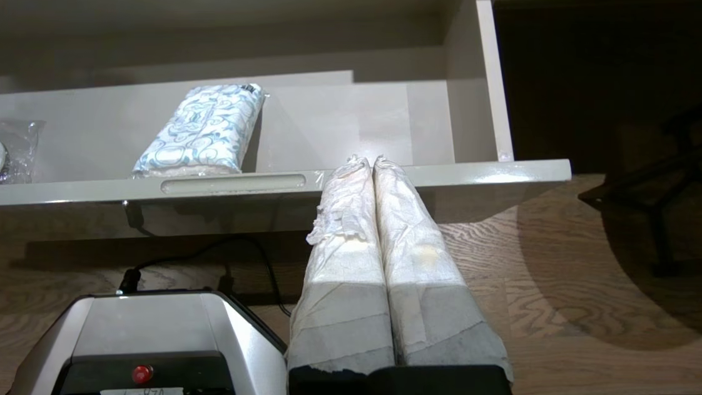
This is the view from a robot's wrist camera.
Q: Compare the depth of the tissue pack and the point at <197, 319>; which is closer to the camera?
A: The tissue pack
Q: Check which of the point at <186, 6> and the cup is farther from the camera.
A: I'd need a view that shows the cup, and this one doesn't.
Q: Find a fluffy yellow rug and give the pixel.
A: No fluffy yellow rug in view, so I can't say.
